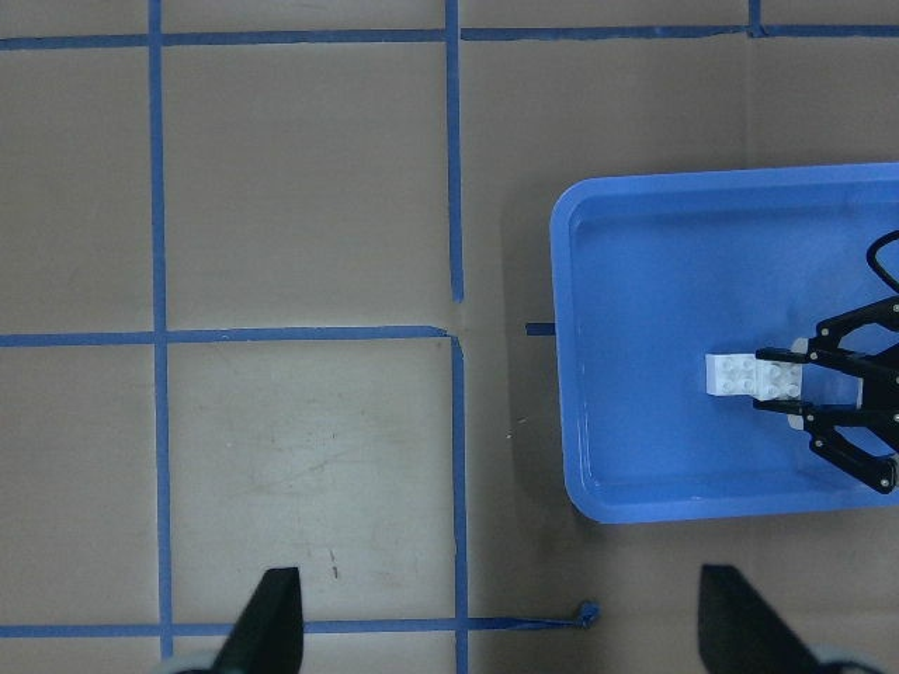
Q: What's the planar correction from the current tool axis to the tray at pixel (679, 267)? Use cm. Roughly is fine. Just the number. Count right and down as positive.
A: [17, -7]
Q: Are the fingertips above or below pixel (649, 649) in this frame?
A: above
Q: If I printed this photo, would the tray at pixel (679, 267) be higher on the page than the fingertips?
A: yes
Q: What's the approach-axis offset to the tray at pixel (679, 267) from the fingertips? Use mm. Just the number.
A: 382
